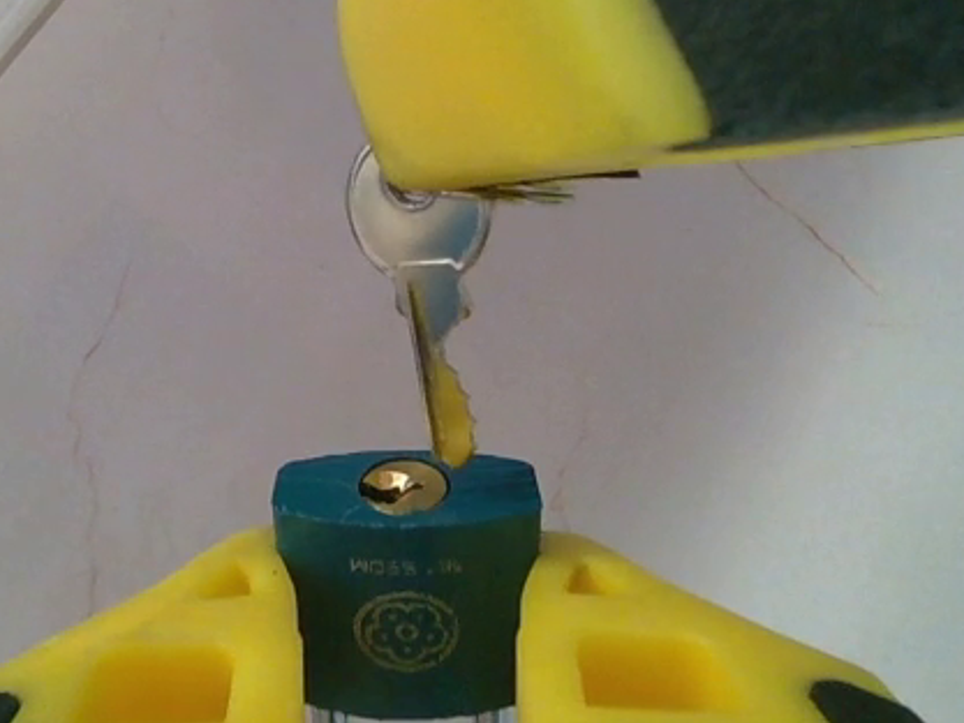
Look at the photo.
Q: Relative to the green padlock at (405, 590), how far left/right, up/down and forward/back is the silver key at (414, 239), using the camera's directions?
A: Right: 0.1 centimetres, up: 3.2 centimetres, forward: 0.3 centimetres.
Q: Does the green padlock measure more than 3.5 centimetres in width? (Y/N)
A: N.
